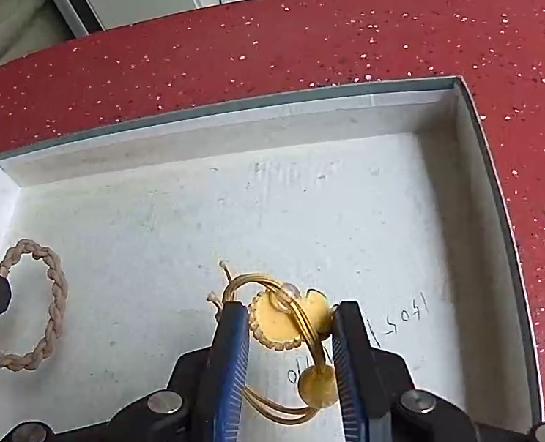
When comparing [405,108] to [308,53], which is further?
[308,53]

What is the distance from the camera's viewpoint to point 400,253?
0.620 feet

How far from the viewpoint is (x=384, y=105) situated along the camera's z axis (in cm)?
20.9

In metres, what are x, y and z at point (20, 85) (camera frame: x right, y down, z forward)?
(-0.249, -0.131, 0.379)

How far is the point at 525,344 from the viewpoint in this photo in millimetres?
129

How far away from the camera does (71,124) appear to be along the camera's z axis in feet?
1.02

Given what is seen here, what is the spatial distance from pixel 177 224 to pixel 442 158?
0.14 meters

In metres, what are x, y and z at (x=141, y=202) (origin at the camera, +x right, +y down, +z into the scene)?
(-0.073, -0.010, 0.244)

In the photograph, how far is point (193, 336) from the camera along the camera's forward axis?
19.4cm

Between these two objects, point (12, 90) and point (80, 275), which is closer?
point (80, 275)

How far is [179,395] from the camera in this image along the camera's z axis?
0.261ft

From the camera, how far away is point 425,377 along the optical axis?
0.521 ft

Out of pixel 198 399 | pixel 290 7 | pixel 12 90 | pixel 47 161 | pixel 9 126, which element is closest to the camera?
pixel 198 399

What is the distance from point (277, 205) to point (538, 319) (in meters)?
0.13

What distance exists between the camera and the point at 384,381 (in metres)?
0.08

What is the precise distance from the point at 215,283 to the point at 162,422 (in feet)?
0.44

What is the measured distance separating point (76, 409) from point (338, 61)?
0.810 feet
